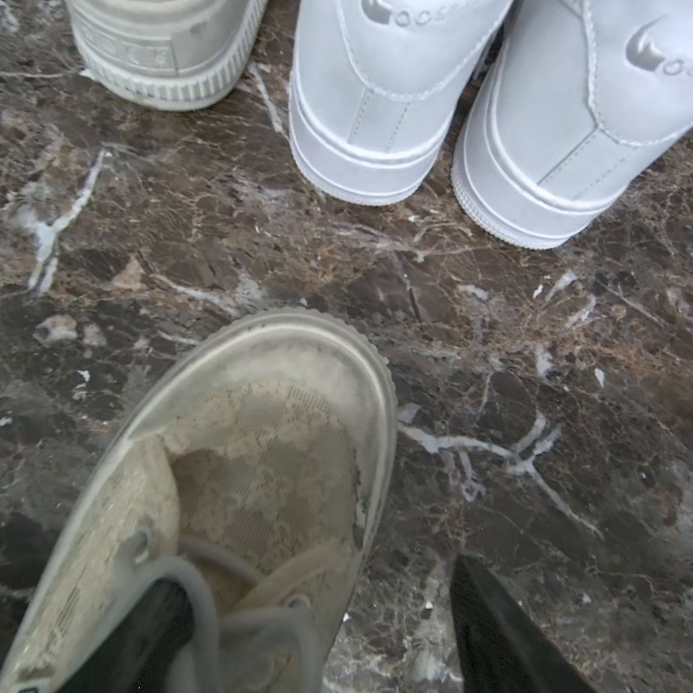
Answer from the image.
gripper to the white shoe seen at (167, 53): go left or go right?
left
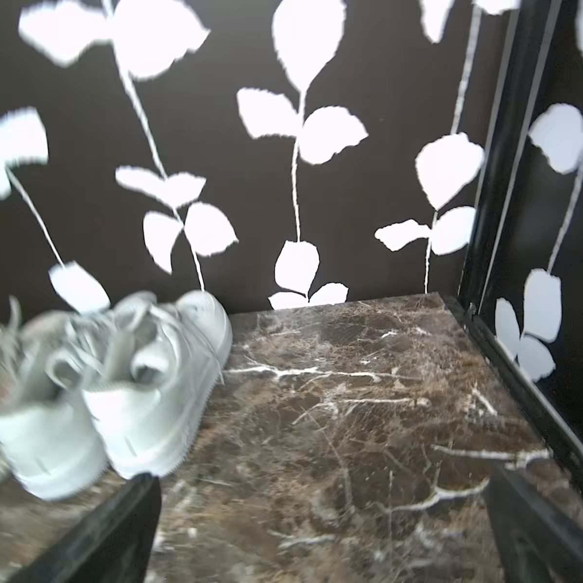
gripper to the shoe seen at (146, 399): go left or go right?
left
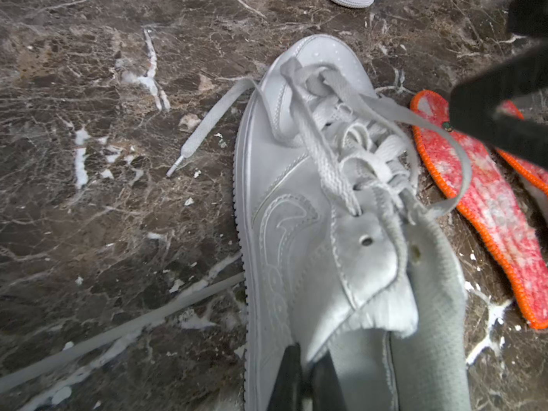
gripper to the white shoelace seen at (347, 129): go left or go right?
right
